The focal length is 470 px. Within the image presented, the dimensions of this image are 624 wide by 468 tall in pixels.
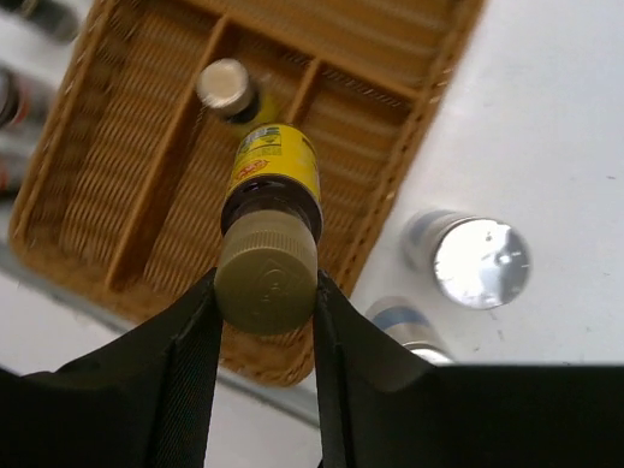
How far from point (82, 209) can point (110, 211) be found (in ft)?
0.09

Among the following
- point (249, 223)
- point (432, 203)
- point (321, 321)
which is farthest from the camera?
point (432, 203)

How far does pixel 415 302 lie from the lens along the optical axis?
17.71 inches

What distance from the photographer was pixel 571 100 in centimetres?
42.6

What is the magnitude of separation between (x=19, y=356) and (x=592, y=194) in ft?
1.90

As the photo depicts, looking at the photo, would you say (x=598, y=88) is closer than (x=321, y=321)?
No

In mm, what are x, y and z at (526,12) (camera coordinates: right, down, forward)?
(189, -196, 420)

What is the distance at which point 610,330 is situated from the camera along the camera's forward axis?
0.44 meters

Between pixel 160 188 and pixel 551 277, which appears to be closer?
pixel 160 188

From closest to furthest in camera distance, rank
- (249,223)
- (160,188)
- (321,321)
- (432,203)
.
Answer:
(321,321) < (249,223) < (160,188) < (432,203)

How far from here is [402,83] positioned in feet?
1.39

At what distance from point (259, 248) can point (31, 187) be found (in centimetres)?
36.1

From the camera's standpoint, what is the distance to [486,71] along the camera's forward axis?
0.43 meters

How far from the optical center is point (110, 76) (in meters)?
0.42

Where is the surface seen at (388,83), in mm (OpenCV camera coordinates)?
(60, -119, 372)

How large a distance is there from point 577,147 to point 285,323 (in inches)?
15.69

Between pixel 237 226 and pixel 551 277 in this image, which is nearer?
pixel 237 226

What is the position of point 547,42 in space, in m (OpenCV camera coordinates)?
(0.209, -0.170, 0.422)

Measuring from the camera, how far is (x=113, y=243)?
45.0 cm

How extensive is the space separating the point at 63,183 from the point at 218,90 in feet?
0.76

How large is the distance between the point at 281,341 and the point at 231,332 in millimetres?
48

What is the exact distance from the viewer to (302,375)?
396mm

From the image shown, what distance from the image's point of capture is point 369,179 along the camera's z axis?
1.421 feet
